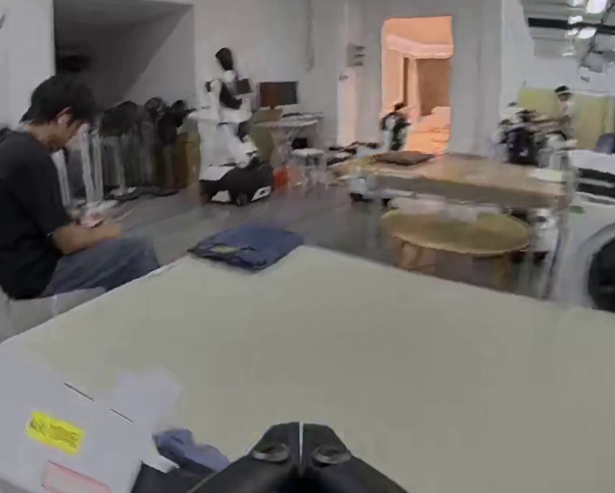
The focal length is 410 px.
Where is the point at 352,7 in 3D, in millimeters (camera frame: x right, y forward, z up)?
(739, 5842, 3868)

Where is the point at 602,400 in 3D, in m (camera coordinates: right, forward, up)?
(0.529, 0.568, -0.273)

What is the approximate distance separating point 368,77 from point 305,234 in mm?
4353

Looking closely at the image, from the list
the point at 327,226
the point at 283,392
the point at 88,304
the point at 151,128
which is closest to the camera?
the point at 283,392

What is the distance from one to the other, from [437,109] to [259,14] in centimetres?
329.8

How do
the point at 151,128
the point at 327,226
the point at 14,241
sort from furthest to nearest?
the point at 151,128
the point at 327,226
the point at 14,241

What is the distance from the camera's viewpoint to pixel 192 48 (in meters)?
4.708

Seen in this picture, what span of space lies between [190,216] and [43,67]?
2.225m

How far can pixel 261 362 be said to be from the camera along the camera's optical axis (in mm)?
723

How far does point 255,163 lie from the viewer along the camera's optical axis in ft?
13.241

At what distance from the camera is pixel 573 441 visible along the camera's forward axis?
498 mm

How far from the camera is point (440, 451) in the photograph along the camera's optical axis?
524 mm

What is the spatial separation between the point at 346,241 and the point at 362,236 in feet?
0.571

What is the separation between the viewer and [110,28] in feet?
16.018

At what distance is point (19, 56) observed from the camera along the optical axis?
3.053 metres

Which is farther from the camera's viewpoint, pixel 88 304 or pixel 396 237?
pixel 396 237

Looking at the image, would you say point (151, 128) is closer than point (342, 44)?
Yes

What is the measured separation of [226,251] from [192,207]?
10.280 ft

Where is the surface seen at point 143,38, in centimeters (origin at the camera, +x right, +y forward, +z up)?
(-240.0, 517.5, 307.9)

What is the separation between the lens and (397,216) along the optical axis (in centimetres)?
207.5

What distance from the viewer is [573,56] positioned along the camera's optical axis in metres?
5.893

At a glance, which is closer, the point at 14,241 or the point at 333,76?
the point at 14,241

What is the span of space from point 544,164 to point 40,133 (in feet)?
9.440
